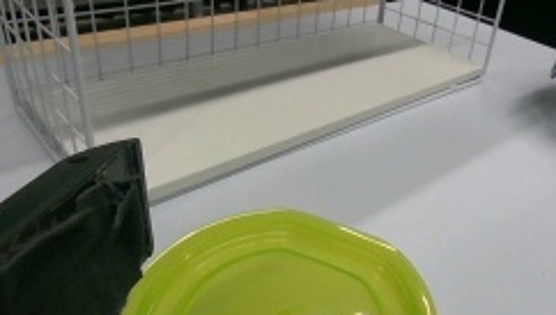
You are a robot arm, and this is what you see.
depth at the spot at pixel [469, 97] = 465 millimeters
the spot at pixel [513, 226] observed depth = 304 millimeters
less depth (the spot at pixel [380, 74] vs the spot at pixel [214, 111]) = The spot at pixel [214, 111]
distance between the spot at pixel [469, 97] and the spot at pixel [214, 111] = 249 millimeters
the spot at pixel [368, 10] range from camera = 675 millimeters
